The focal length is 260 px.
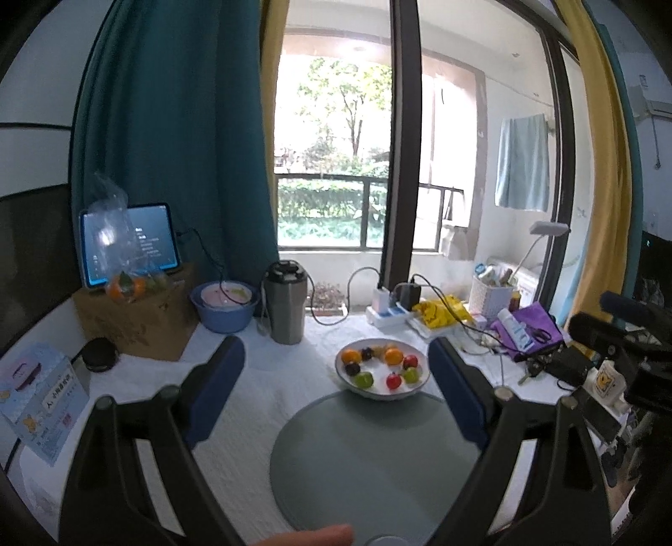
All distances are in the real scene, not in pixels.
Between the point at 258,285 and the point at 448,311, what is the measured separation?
0.465m

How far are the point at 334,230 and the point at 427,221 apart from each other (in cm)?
89.6

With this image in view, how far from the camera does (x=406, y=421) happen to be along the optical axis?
1.126ft

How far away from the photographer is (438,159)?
2007 millimetres

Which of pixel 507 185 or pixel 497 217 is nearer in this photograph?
pixel 507 185

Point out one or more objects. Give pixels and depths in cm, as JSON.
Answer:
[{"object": "steel flask", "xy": [286, 309], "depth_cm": 50.6}]

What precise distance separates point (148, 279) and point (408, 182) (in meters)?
0.653

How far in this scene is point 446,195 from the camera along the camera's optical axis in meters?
2.154

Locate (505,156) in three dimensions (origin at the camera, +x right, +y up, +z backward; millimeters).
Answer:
(1240, 823, -1400)

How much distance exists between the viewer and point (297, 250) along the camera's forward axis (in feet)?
6.864

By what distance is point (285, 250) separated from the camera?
208.2 centimetres

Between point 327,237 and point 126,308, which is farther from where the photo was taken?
point 327,237

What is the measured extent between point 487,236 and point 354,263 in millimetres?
1322

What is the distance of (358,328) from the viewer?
619 mm

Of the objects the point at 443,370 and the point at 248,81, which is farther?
the point at 248,81

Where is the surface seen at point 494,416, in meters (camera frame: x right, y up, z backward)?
(0.053, -0.047, -0.061)

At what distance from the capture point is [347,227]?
209.3 cm

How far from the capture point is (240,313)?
0.520 metres
